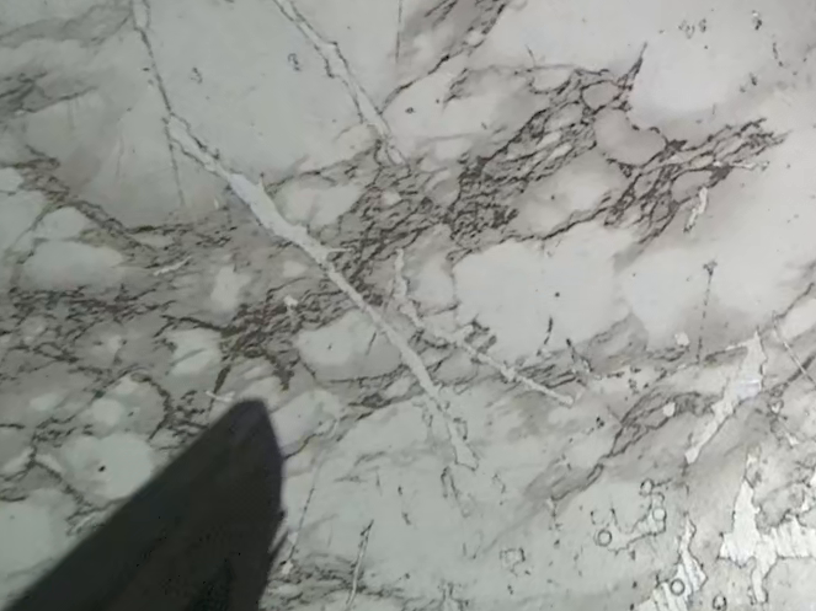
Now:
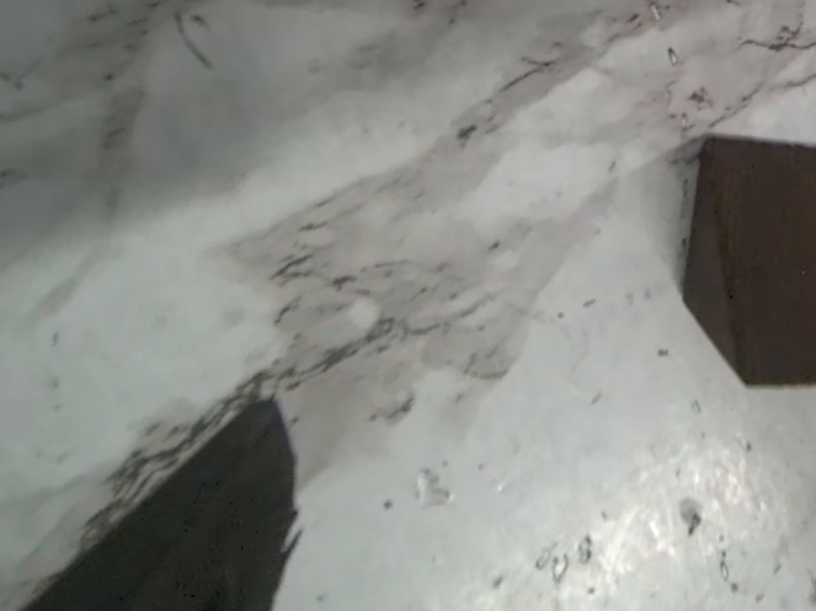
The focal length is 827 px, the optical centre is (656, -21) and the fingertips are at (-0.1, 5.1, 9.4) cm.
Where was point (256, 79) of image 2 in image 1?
out of view
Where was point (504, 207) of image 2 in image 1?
out of view
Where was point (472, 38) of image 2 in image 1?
out of view
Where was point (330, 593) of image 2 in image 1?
[587, 18]
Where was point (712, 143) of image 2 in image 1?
out of view
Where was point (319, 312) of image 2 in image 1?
out of view
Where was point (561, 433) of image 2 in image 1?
out of view
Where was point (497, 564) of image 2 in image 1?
[661, 23]
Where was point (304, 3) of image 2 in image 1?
out of view
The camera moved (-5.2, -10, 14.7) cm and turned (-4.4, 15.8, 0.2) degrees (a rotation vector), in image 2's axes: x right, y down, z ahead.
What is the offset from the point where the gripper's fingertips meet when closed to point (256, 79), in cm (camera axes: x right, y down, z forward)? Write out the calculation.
In image 1: out of view, so can't triangulate
Depth by eye ≈ 12.2 cm
Right of the camera = (x − centre x) × depth / focal length = (256 − 656) × 12.2 / 827 = -5.9 cm
Down from the camera = (y − centre y) × depth / focal length = (79 − (-21)) × 12.2 / 827 = 1.5 cm
From the fingertips = (right, down, depth) − fingertips = (-5.9, 1.5, 12.2) − (-0.1, 5.1, 9.4) = (-5.8, -3.6, 2.8) cm
If I closed now, would that point be between the fingertips? no
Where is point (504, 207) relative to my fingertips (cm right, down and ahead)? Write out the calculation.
In image 1: out of view, so can't triangulate
Depth by eye ≈ 13.5 cm
Right of the camera ≈ -2.5 cm
Down from the camera ≈ 3.5 cm
From the fingertips = (right, down, depth) − fingertips = (-2.5, 3.5, 13.5) − (-0.1, 5.1, 9.4) = (-2.4, -1.6, 4.1) cm
If I closed now, would that point be between the fingertips? no
